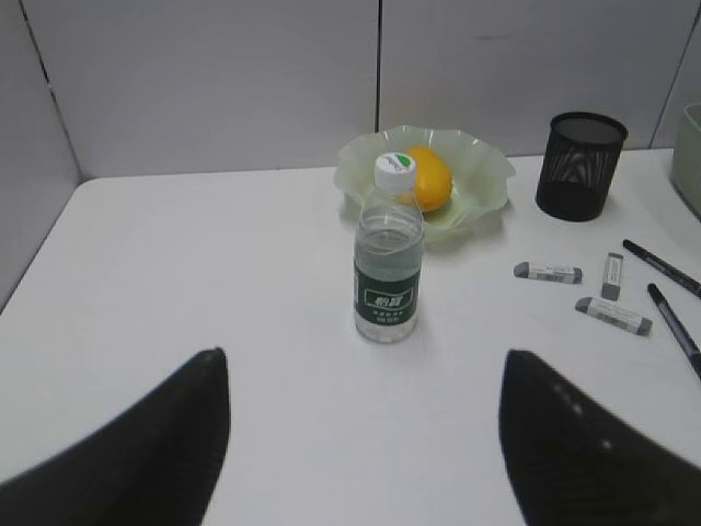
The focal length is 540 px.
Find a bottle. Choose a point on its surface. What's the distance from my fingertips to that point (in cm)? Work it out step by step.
Where the fingertips would meet: pixel (363, 402), depth ≈ 12.0 cm
Bottle: pixel (390, 225), depth ≈ 42.9 cm
Forward = object depth - fingertip depth = 42.9 - 12.0 = 30.9 cm
Right of the fingertips ≈ 2.9 cm
Down from the fingertips ≈ -5.0 cm
Distance = √(forward² + right² + down²) = √(30.9² + 2.9² + (-5.0)²) = 31.4 cm
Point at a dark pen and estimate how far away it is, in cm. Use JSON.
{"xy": [680, 333], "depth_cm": 49.2}
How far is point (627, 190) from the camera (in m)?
0.692
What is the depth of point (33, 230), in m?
0.594
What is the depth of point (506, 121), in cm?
72.6
